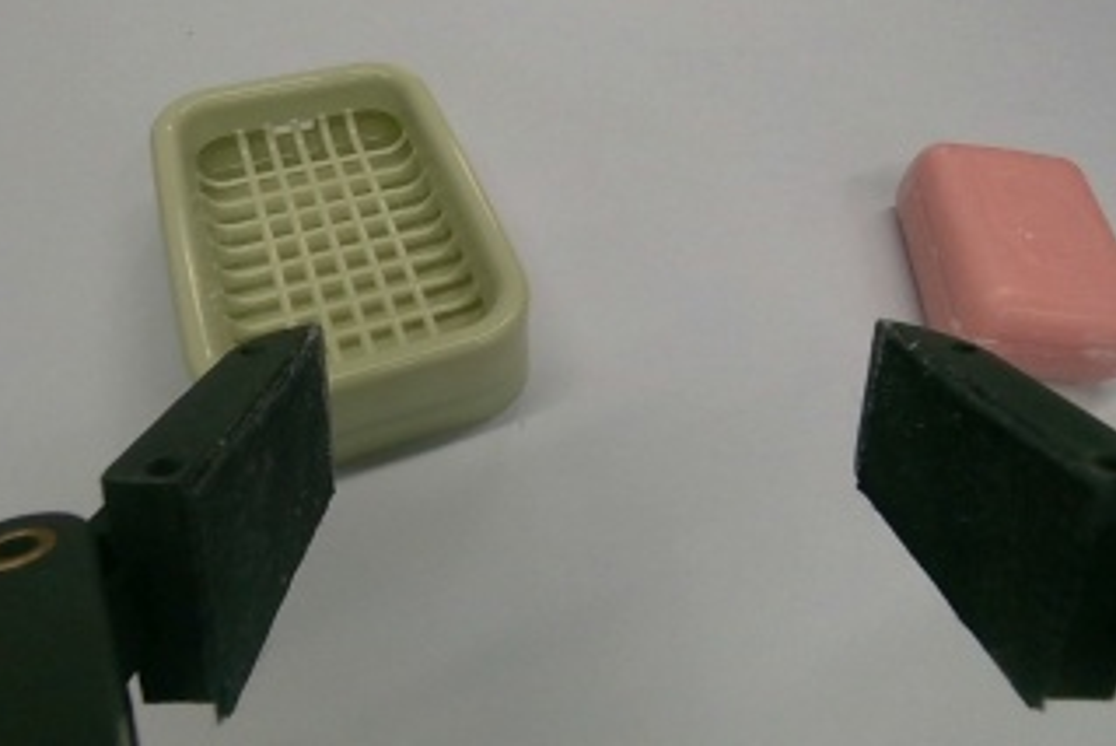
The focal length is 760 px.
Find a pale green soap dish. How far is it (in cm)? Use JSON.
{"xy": [330, 222], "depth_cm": 22.1}
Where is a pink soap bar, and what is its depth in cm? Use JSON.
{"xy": [1030, 288], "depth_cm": 20.8}
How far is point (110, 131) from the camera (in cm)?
26.6
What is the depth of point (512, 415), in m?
0.204
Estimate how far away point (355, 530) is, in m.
0.182
